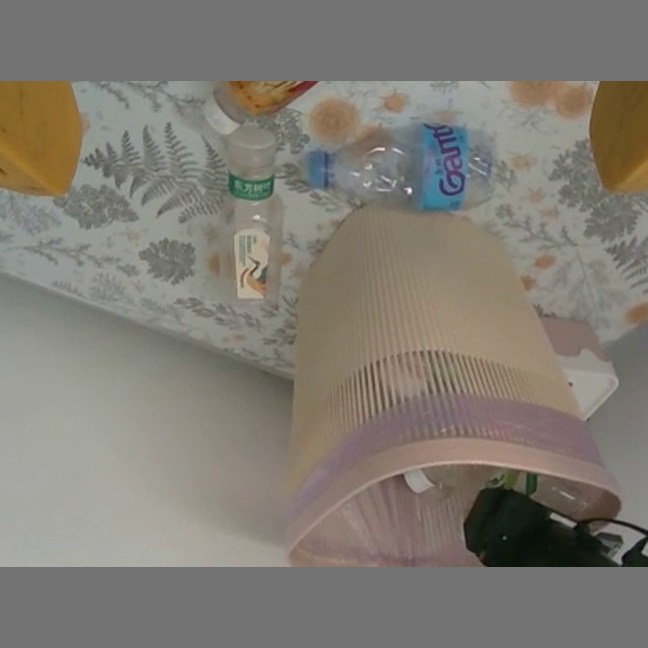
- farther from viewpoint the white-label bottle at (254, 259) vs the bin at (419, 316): the white-label bottle
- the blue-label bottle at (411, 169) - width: 6.8 centimetres
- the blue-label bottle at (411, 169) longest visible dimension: 16.6 centimetres
